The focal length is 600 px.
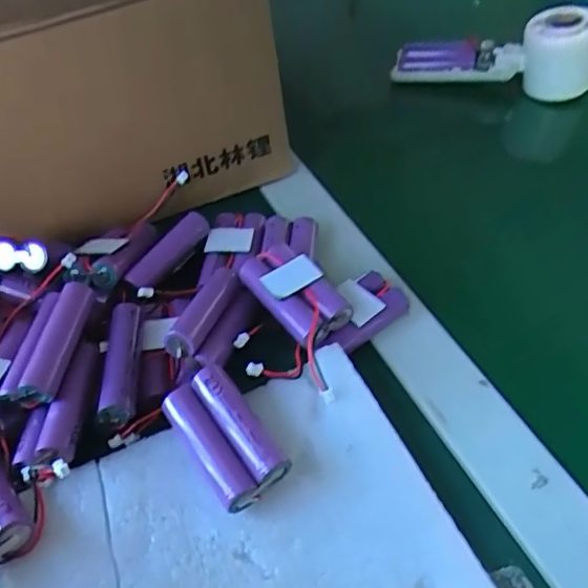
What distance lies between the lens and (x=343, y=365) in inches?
12.30

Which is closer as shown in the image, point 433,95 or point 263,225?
point 263,225

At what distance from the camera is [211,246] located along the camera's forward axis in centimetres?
38.7

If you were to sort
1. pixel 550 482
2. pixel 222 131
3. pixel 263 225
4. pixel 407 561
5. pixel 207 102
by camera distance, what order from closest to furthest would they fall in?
pixel 407 561 < pixel 550 482 < pixel 263 225 < pixel 207 102 < pixel 222 131

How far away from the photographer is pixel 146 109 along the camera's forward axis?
454mm

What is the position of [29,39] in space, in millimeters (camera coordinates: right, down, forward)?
(-137, -132, 311)

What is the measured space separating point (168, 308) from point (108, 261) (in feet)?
0.151

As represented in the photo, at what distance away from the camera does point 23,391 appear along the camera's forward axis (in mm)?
296

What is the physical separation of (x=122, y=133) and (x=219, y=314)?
0.212 meters

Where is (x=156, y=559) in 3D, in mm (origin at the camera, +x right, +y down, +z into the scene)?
(-62, 119, 269)

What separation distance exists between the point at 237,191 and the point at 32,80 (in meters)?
0.153

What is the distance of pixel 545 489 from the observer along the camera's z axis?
0.940ft

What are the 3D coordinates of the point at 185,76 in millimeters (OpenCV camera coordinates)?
(-78, -157, 431)

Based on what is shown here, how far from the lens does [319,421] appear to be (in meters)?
0.302

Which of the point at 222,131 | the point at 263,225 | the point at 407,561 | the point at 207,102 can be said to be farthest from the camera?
the point at 222,131

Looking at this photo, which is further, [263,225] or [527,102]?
[527,102]

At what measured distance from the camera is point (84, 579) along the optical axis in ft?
0.875

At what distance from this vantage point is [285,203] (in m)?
0.463

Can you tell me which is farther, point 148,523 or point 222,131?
point 222,131

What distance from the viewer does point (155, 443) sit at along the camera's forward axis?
1.020 ft

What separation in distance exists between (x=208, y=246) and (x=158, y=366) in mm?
92

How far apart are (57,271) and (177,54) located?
167 mm

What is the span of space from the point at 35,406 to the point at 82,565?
0.276ft
